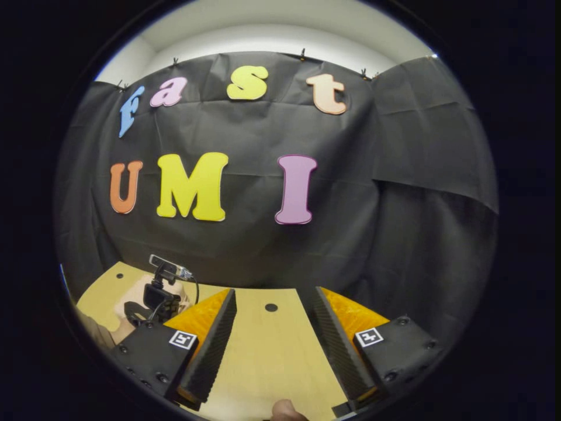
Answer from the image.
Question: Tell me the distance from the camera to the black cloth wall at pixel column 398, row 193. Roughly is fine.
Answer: About 79 centimeters

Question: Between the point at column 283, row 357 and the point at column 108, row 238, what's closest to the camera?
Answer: The point at column 283, row 357

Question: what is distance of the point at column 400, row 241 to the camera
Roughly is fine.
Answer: About 76 centimeters

